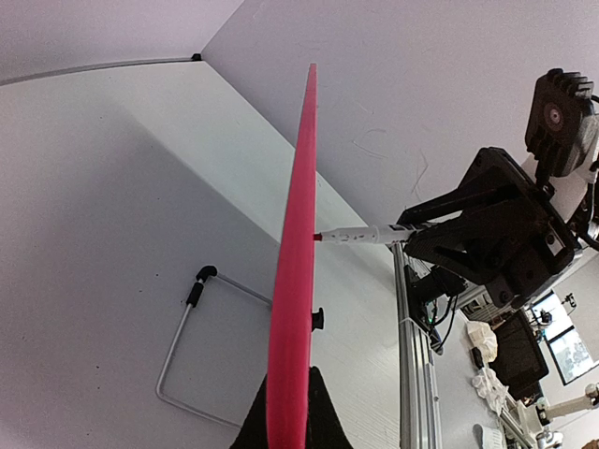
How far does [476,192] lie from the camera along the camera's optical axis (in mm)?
170

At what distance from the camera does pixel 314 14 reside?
0.647 metres

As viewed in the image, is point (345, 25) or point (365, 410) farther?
point (345, 25)

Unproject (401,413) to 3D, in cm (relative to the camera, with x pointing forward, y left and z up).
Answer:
(42.1, -17.7, -31.0)

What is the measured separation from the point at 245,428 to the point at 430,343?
2.192 ft

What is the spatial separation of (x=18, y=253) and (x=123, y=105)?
0.914ft

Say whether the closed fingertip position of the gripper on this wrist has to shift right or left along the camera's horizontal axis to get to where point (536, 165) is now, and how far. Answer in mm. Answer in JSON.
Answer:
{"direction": "right", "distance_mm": 158}

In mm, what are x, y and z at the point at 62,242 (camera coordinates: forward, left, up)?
(227, 197, -20)

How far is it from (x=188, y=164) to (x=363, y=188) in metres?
0.488

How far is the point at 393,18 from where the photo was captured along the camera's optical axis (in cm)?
60.2

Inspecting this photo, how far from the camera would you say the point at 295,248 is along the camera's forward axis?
64mm

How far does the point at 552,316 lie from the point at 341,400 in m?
3.908

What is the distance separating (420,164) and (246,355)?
2.049 feet

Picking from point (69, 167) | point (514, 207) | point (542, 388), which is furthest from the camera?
point (542, 388)

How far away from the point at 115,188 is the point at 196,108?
11.20 inches

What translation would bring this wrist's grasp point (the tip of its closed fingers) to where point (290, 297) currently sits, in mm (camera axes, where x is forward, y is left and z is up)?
(-38, 0, 39)

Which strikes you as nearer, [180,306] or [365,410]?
[180,306]

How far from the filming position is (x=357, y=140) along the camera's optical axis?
0.743m

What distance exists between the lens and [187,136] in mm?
463

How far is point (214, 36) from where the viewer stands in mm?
724

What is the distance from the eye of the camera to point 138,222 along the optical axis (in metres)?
0.304

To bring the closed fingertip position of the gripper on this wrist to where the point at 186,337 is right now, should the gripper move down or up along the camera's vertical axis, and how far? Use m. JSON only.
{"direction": "down", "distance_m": 0.055}

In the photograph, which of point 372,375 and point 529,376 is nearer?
point 372,375

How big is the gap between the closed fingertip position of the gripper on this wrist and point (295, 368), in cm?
5.1

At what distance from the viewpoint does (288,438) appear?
1.93 inches

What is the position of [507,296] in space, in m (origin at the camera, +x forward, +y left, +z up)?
(0.176, -0.147, -0.052)

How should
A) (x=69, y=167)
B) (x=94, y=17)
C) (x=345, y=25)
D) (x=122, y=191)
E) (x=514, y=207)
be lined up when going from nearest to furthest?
(x=514, y=207) < (x=69, y=167) < (x=122, y=191) < (x=94, y=17) < (x=345, y=25)
